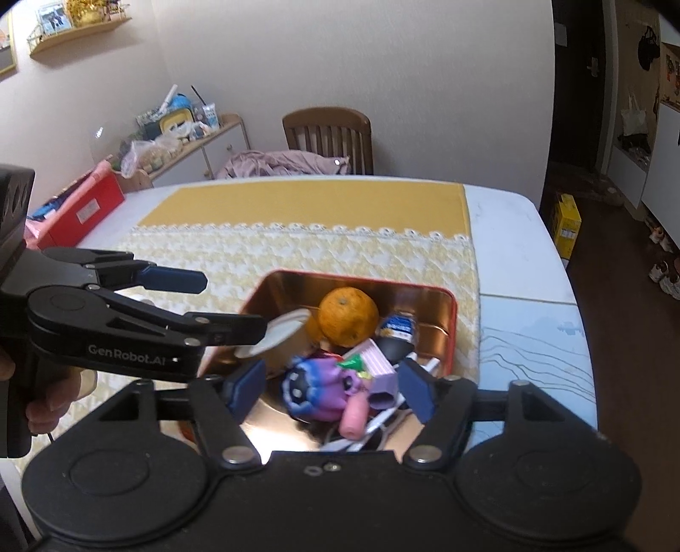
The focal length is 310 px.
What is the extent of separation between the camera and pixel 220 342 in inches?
6.36

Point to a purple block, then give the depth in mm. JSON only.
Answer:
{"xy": [383, 388], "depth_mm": 224}

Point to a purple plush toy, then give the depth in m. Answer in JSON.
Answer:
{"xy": [316, 388], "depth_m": 0.221}

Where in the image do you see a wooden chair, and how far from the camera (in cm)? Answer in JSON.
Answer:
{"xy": [328, 139], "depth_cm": 116.7}

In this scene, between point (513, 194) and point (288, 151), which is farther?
point (288, 151)

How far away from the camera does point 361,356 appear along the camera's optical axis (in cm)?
26.6

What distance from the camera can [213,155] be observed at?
42.97 inches

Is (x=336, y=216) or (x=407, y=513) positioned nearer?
(x=407, y=513)

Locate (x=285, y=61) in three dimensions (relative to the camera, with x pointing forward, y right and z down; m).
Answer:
(1.003, -0.184, -0.902)

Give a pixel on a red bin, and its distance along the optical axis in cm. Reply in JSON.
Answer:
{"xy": [81, 212], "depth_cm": 65.9}

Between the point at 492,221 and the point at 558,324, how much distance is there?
0.676 ft

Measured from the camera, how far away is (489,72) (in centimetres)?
82.9

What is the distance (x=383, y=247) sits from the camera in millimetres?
417

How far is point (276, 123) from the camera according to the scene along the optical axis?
3.978ft

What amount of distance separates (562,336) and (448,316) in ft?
0.48

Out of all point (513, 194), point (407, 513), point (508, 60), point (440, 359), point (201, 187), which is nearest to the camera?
point (407, 513)

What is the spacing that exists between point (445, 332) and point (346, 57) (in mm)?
1121

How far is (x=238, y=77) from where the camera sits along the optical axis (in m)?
1.08

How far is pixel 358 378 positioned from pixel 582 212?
2.27 m

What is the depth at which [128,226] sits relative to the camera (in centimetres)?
64.6

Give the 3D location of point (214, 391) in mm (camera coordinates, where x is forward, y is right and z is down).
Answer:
(84, -34, 29)
